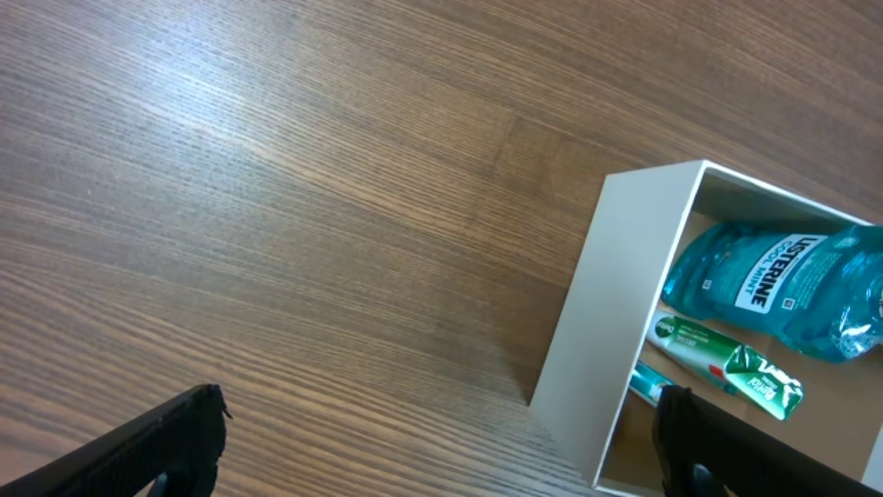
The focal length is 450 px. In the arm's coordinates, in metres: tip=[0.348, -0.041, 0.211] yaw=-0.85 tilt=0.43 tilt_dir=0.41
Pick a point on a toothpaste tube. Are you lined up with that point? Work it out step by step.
Toothpaste tube: at (722, 359)
Where the gripper would land: (396, 280)
Offset right in the picture ≈ 0.184 m
Offset up in the picture ≈ -0.037 m
Picture right, in the arm's axes = (cos(yaw), sin(yaw)) = (cos(-0.85), sin(-0.85)) = (0.660, -0.751)
Picture up, in the arm's axes = (-sin(yaw), cos(yaw)) = (0.751, 0.660)
Move = offset right · picture right + offset up · picture up = 0.184 · (0.660, -0.751) + (-0.037) · (0.751, 0.660) = (0.094, -0.163) m
Goal = tip + move = (0.348, -0.041) + (0.094, -0.163) = (0.442, -0.204) m
Distance to move = √(0.094² + (-0.163)²) = 0.188 m
Lined up (within 0.02 m)? 0.188 ≥ 0.02, so no
